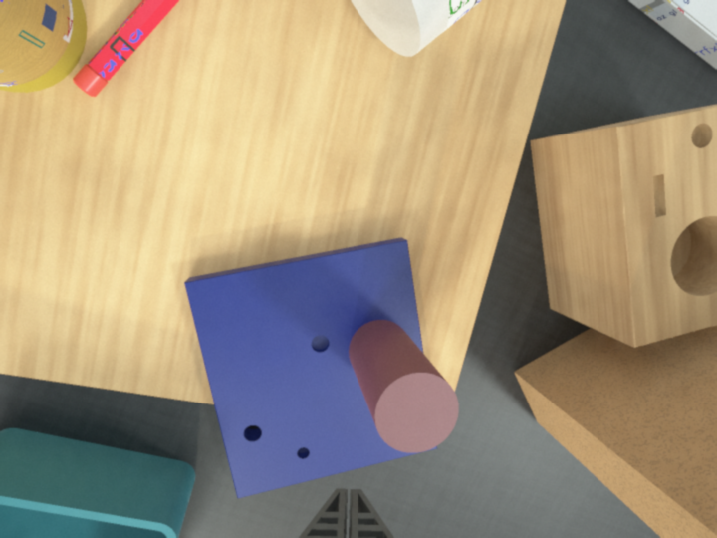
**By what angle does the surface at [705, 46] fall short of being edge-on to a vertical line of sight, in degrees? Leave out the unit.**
0

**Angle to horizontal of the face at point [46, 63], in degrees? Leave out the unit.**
90

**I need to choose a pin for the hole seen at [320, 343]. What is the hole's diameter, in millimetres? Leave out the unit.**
9

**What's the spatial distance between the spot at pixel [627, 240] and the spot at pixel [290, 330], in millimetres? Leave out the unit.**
158

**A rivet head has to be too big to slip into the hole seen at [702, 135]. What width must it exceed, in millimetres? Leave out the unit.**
10

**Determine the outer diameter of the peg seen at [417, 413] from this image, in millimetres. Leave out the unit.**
33

